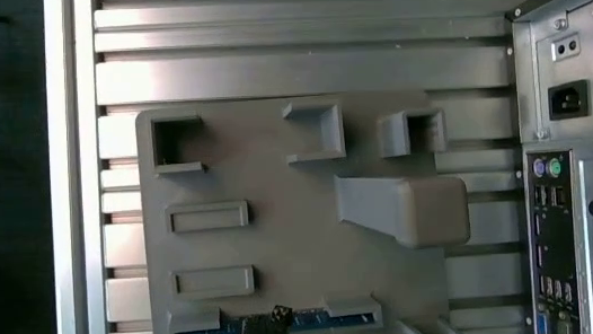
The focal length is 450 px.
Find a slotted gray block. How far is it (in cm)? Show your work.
Location: (405, 210)
Endpoints: (402, 178), (402, 244)
Span in the image = 244 − 178 = 66 px
True span ≈ 2.8 cm
Distance = focal length × true span / span in the image = 450 × 2.8 / 66 = 19.1 cm
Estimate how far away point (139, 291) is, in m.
0.326
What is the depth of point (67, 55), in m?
0.330
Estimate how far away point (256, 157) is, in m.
0.324
